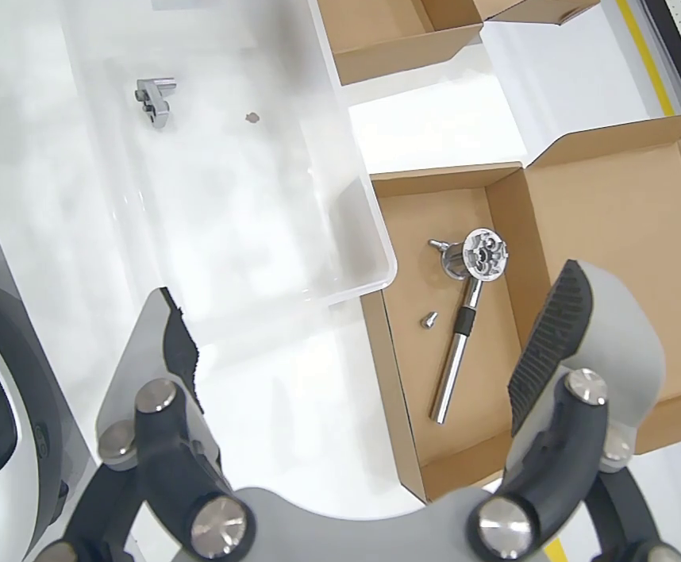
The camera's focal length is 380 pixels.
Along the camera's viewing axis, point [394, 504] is 0.43 meters out.
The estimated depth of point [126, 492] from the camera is 0.08 meters.
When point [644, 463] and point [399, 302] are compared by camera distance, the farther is point [644, 463].
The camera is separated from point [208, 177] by 0.38 meters.
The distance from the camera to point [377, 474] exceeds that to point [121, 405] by 0.33 meters.
